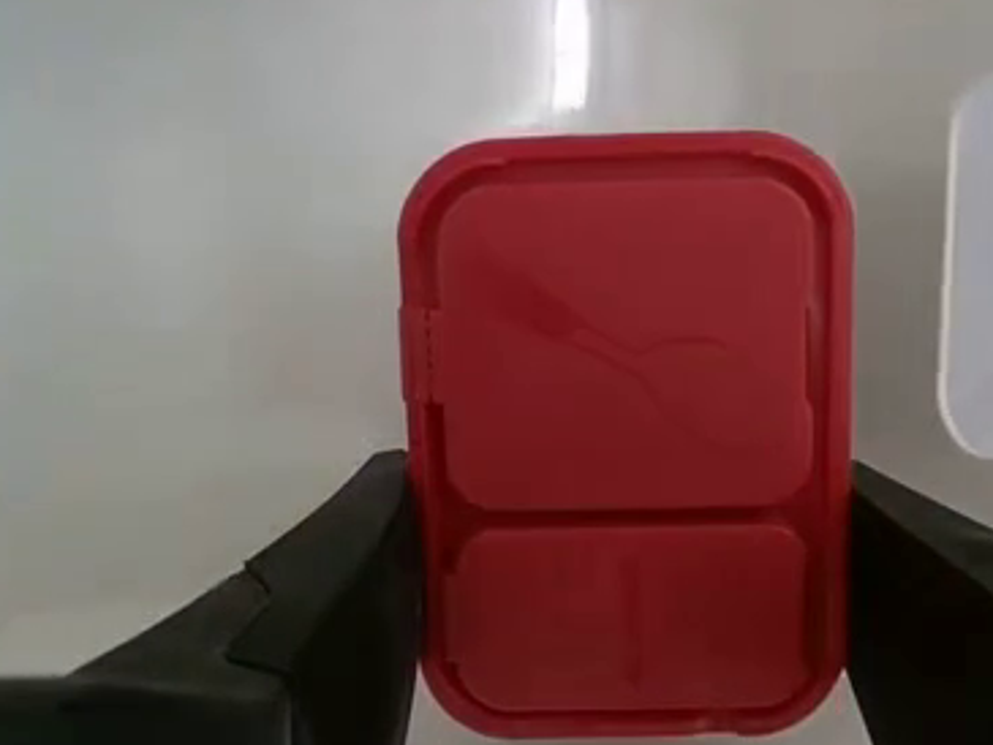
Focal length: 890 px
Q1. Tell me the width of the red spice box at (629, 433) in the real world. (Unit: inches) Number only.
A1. 1.8

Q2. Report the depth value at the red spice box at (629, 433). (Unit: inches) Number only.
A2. 3.5

